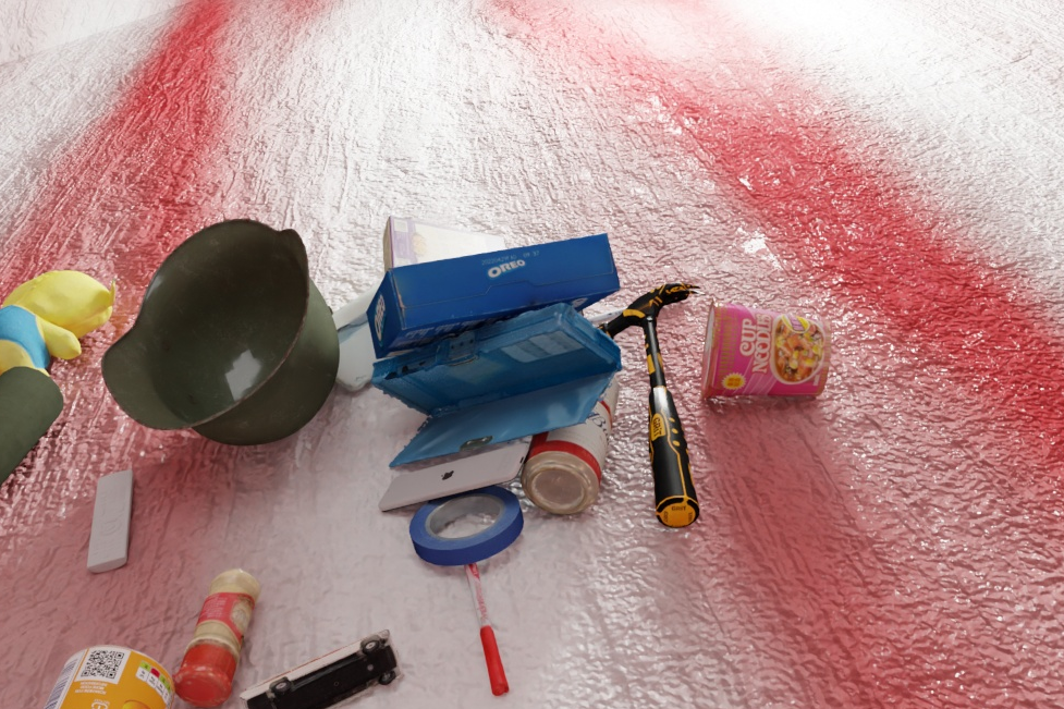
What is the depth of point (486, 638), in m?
0.752
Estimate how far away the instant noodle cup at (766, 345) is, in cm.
93.8
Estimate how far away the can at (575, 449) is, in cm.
89.2
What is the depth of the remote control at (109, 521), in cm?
91.3
